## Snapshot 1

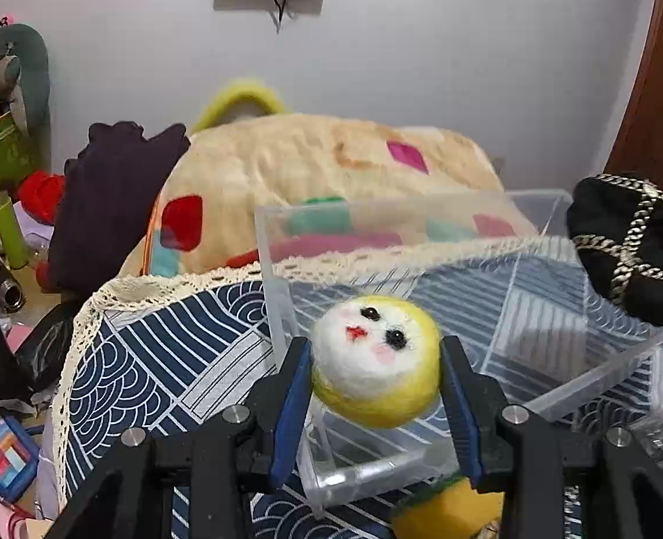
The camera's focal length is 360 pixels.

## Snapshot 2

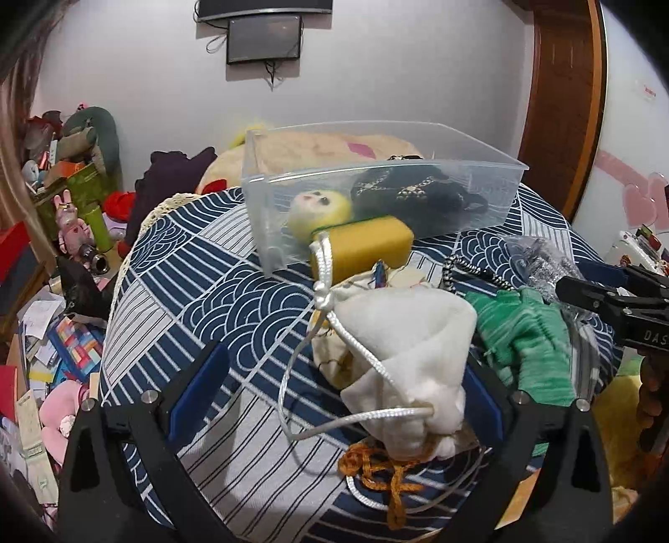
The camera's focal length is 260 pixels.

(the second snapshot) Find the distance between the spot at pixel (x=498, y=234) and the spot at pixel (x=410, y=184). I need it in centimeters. 12
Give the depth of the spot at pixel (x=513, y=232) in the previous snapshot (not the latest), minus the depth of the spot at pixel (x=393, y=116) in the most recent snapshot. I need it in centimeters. -115
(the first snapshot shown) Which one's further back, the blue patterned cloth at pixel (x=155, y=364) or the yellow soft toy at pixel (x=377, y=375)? blue patterned cloth
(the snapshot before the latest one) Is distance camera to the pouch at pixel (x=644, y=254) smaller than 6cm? No.
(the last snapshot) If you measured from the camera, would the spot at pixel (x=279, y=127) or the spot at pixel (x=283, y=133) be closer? spot at pixel (x=283, y=133)
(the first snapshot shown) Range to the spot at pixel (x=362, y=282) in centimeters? 27
